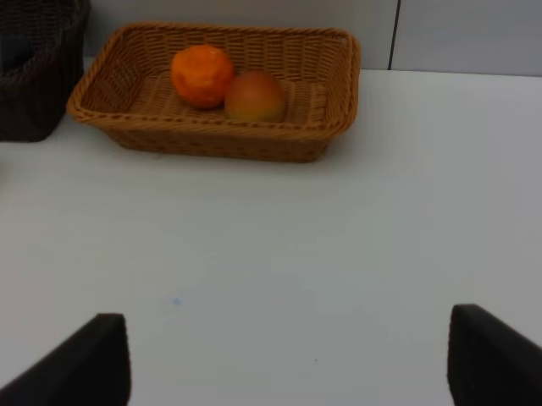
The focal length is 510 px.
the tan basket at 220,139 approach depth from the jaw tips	42.0 cm
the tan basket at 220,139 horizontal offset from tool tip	Left by 5.6 cm
